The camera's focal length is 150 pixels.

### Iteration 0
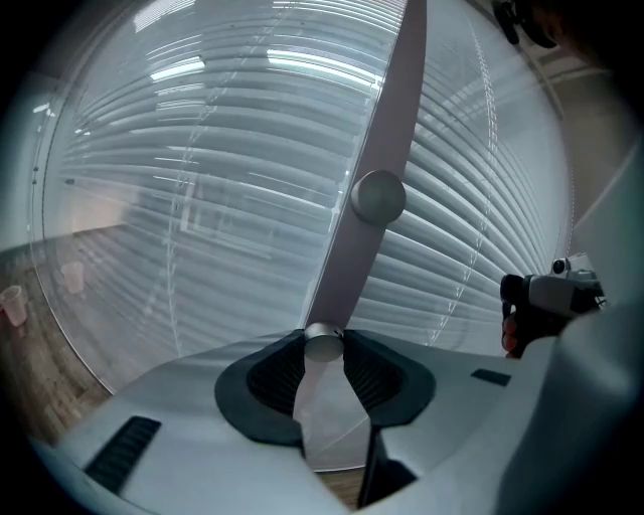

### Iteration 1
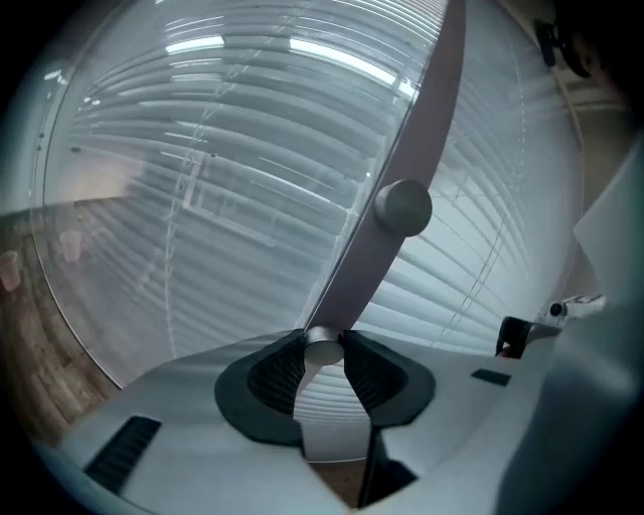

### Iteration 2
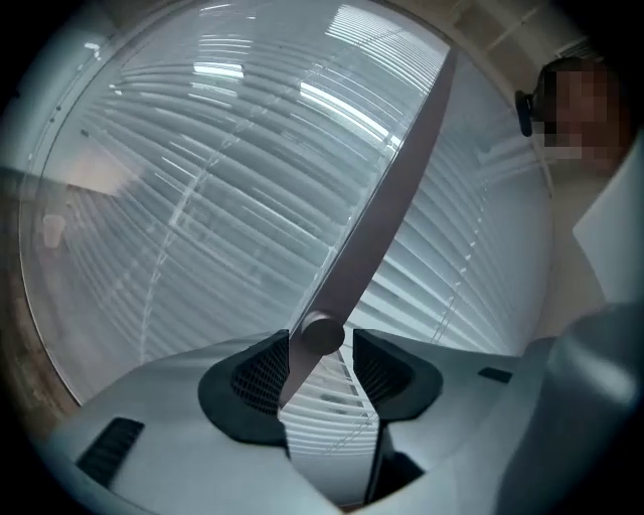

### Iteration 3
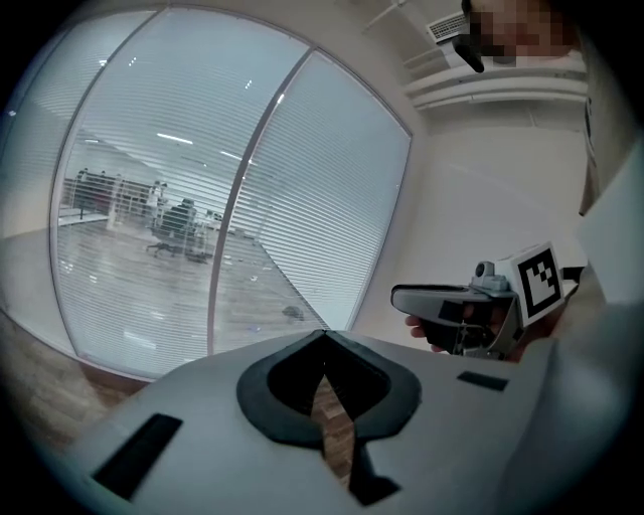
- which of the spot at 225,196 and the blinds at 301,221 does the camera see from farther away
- The more distant is the blinds at 301,221.
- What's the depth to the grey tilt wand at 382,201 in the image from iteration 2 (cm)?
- Around 10.3 cm.
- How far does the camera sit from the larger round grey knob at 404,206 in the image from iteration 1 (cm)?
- Roughly 7.1 cm from the viewpoint.
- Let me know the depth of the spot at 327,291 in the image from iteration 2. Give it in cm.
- I'd estimate 10.3 cm.
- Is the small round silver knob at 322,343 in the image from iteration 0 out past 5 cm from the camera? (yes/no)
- yes
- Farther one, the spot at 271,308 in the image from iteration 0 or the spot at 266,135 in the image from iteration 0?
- That would be the spot at 271,308 in the image from iteration 0.
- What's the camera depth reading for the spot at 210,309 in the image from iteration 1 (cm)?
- Looks like 14.0 cm.
